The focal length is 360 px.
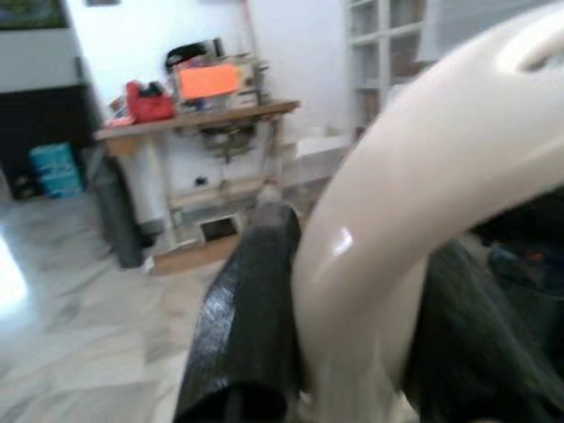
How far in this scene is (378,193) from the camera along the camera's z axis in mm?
57

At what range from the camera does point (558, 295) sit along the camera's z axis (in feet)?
2.772

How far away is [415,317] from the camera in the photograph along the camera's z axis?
0.061 meters

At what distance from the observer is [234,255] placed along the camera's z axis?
0.226 ft

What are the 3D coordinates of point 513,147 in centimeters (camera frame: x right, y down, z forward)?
(3.1, -0.8, 4.8)

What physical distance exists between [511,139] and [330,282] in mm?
33

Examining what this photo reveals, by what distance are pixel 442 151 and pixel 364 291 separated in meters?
0.025

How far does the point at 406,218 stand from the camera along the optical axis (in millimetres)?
54

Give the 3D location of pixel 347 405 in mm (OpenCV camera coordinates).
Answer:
(12, 36, 64)

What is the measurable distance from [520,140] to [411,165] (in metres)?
0.014

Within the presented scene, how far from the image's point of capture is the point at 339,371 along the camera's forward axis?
6.1cm

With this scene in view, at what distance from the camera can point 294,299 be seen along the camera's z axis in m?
0.060

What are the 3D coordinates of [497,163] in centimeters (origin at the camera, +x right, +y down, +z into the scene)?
(2.9, -0.6, 4.8)

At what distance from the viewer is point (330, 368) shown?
0.199ft

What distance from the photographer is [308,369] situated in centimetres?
6.2
